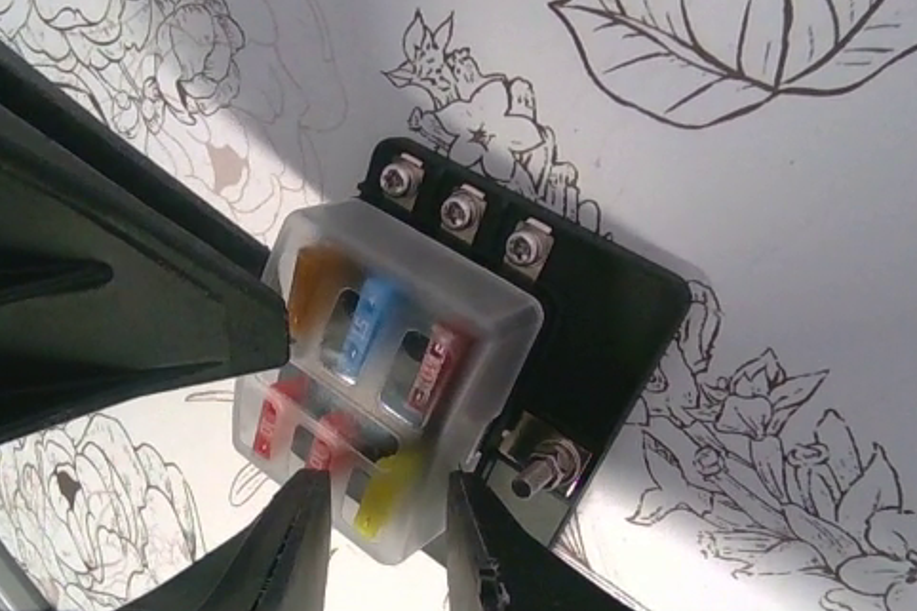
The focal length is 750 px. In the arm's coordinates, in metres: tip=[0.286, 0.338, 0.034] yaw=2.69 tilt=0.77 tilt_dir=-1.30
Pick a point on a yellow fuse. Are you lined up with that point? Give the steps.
Yellow fuse: at (394, 478)
Where the gripper would land if lowered vertically: (369, 486)
Offset right in the picture ≈ 0.007 m
Offset up in the picture ≈ 0.003 m
Picture right, in the arm's axes = (cos(yaw), sin(yaw)) = (cos(2.69), sin(2.69)) = (-0.900, 0.436)
Picture up, in the arm's axes = (-sin(yaw), cos(yaw)) = (-0.436, -0.900)
Move = offset right × picture right + offset up × picture up = 0.007 × (-0.900, 0.436) + 0.003 × (-0.436, -0.900) = (-0.008, 0.000) m
Target = tip + move = (0.286, 0.338) + (-0.008, 0.000) = (0.278, 0.338) m
Distance to move = √((-0.008)² + 0.000²) = 0.008 m
Lined up (within 0.02 m)? 0.008 < 0.02, so yes
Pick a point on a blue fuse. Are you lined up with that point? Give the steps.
Blue fuse: at (381, 295)
Where the gripper would land if lowered vertically: (369, 486)
Offset right in the picture ≈ 0.004 m
Offset up in the picture ≈ 0.038 m
Picture right, in the arm's axes = (cos(yaw), sin(yaw)) = (cos(2.69), sin(2.69)) = (-0.900, 0.436)
Picture up, in the arm's axes = (-sin(yaw), cos(yaw)) = (-0.436, -0.900)
Move = offset right × picture right + offset up × picture up = 0.004 × (-0.900, 0.436) + 0.038 × (-0.436, -0.900) = (-0.020, -0.032) m
Target = tip + move = (0.286, 0.338) + (-0.020, -0.032) = (0.266, 0.306) m
Distance to move = √((-0.020)² + (-0.032)²) = 0.038 m
Lined up (within 0.02 m)? 0.038 ≥ 0.02, so no
